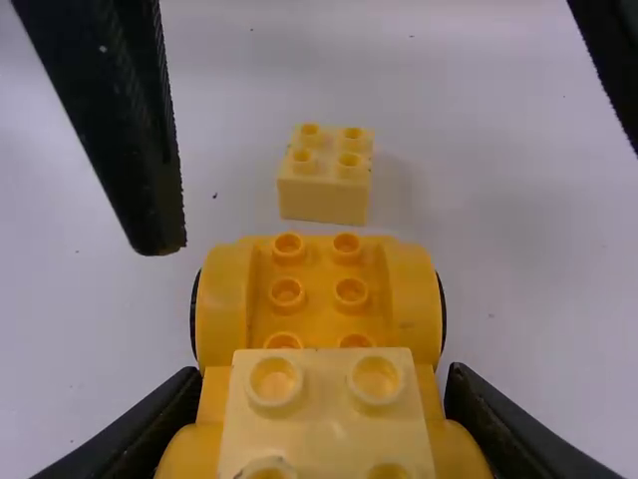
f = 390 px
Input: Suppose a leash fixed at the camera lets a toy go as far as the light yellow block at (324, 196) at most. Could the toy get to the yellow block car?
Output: yes
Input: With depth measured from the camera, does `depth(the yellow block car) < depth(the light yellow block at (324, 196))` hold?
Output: yes
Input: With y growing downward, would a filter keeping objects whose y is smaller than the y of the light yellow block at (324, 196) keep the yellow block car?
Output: no
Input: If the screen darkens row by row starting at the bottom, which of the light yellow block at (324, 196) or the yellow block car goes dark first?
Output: the yellow block car
